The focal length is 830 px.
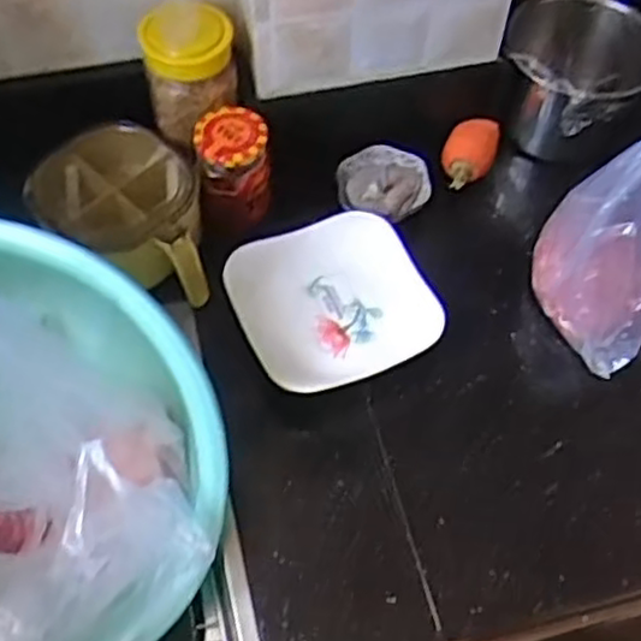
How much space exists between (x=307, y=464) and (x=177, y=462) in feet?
0.358

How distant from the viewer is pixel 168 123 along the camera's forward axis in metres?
0.785

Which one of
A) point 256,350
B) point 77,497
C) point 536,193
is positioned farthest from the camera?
point 536,193

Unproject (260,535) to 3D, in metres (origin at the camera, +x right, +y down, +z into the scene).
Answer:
(-0.049, 0.176, 0.671)

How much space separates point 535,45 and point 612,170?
1.031ft

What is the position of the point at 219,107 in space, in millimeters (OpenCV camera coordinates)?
(-92, -194, 773)

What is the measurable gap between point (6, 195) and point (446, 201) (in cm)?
42.9

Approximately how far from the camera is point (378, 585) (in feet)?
2.133

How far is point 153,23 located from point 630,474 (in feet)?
1.876

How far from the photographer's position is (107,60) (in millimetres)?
809

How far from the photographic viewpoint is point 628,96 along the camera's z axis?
2.686ft

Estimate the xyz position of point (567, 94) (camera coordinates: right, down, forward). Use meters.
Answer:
(0.238, -0.217, 0.809)

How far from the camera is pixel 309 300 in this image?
781 mm

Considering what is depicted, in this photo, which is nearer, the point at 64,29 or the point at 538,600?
the point at 538,600

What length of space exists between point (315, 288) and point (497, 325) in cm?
17.7

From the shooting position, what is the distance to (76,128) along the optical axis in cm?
81.0

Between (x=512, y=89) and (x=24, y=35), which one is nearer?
(x=24, y=35)

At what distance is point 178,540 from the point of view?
608 mm

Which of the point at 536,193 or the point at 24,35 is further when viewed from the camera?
the point at 536,193

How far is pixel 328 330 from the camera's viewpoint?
766 mm

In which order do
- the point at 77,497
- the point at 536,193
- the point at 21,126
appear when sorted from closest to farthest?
the point at 77,497
the point at 21,126
the point at 536,193

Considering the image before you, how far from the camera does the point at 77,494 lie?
1.994 feet

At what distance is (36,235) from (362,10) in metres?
0.363
